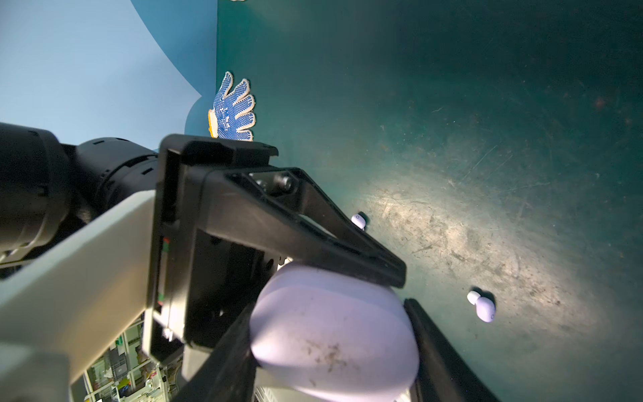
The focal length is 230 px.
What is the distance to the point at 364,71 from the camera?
0.29m

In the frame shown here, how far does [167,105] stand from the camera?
578 mm

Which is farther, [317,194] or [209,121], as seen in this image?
[209,121]

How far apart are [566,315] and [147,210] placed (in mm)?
314

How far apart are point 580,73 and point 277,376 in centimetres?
26.8

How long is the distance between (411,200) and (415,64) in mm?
143

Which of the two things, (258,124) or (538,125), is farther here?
(258,124)

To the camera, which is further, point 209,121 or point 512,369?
point 209,121

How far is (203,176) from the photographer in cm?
8.3

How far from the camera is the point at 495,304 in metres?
0.23

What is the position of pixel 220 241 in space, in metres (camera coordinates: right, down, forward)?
(-0.044, 0.023, 0.097)

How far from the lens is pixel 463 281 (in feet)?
0.80

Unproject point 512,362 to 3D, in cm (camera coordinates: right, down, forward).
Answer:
(18.9, 16.8, 22.5)

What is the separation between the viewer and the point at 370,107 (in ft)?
0.96

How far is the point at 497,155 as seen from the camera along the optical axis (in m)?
0.21

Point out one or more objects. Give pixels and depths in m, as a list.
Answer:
- dark green mat [487, 121]: 0.212 m

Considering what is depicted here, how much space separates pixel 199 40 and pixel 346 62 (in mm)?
434

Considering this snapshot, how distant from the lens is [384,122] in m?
0.28
